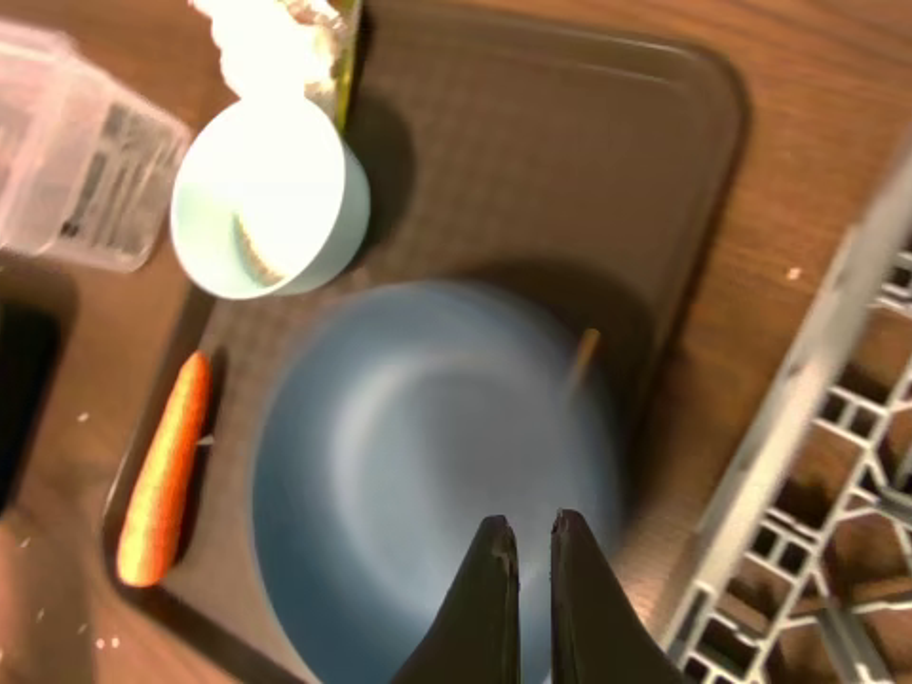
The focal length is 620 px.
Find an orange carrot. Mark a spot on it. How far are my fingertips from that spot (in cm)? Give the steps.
Where the fingertips would meet: pixel (540, 565), depth ≈ 9.5 cm
Orange carrot: pixel (160, 491), depth ≈ 36.8 cm
Forward = object depth - fingertip depth = 36.8 - 9.5 = 27.3 cm
Right of the fingertips ≈ -22.9 cm
Down from the fingertips ≈ 5.7 cm
Straight-line distance = √(forward² + right² + down²) = √(27.3² + (-22.9)² + 5.7²) = 36.1 cm
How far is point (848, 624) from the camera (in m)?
0.231
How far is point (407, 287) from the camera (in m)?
0.349
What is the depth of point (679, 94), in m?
0.326
